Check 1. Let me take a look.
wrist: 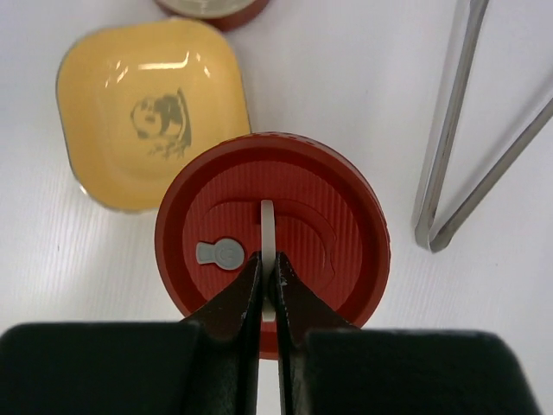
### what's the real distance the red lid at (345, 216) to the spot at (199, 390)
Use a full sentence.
The spot at (199, 390) lies at a distance from the red lid at (345, 216) of about 5.0 inches.

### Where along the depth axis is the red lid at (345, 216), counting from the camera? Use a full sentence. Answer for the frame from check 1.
Relative to the camera, the red lid at (345, 216) sits at a depth of 6.0 inches.

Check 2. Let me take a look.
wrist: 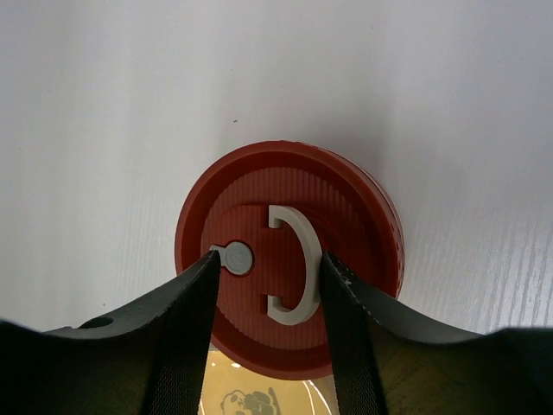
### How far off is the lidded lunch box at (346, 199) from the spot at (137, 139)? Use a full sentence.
distance from the spot at (137, 139) to the lidded lunch box at (346, 199) is roughly 7.6 inches

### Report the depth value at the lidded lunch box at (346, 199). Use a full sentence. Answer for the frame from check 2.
The z-distance from the camera to the lidded lunch box at (346, 199) is 5.7 inches.

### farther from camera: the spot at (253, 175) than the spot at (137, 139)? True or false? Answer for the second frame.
False

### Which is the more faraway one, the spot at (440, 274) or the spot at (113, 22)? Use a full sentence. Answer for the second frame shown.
Comparing the spot at (440, 274) with the spot at (113, 22), the object at greater depth is the spot at (113, 22).

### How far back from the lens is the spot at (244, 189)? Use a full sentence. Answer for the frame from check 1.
The distance between the lens and the spot at (244, 189) is 6.3 inches.

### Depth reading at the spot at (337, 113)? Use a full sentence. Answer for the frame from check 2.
The scene depth at the spot at (337, 113) is 8.0 inches.

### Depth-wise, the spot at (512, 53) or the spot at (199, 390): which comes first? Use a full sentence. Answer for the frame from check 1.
Of the spot at (512, 53) and the spot at (199, 390), nearest the camera position is the spot at (199, 390).

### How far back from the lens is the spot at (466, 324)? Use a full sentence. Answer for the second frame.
The distance between the camera and the spot at (466, 324) comes out to 7.2 inches.

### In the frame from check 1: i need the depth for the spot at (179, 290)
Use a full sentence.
The spot at (179, 290) lies at roughly 6.7 inches from the camera.

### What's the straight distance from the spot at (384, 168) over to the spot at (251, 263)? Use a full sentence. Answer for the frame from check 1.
The vector from the spot at (384, 168) to the spot at (251, 263) has a length of 8.6 inches.

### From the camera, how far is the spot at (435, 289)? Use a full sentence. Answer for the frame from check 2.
The depth of the spot at (435, 289) is 7.4 inches.

